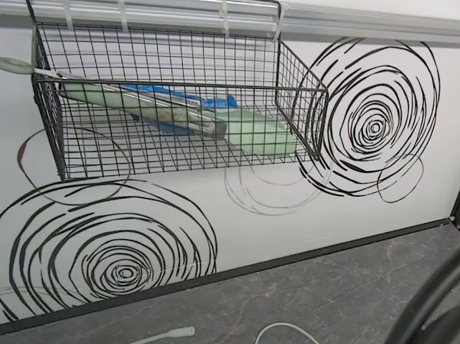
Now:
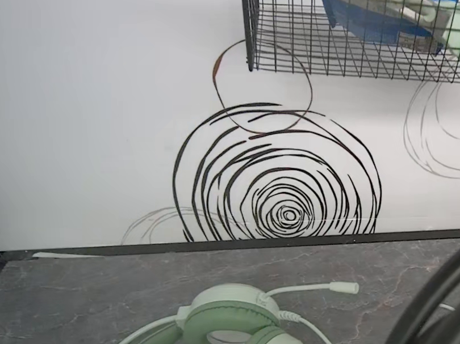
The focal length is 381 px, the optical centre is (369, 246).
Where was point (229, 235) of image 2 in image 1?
[60, 304]
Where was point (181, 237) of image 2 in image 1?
[1, 318]
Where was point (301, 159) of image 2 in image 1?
[129, 221]
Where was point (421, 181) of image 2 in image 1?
[250, 222]
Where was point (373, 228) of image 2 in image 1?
[215, 269]
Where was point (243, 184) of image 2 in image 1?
[69, 253]
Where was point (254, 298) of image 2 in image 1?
out of view
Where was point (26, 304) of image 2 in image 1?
out of view
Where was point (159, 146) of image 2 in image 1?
out of view
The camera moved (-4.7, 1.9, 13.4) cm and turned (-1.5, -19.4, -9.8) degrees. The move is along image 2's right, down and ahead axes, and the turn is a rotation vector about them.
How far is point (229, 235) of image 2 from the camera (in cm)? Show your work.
Match in image 1: (60, 304)
Lens distortion: small, but non-square pixels can throw off triangulation
Depth by eye ≈ 62.0 cm
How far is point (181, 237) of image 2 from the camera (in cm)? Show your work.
Match in image 1: (1, 318)
Lens distortion: small, but non-square pixels can throw off triangulation
Depth by eye ≈ 60.6 cm
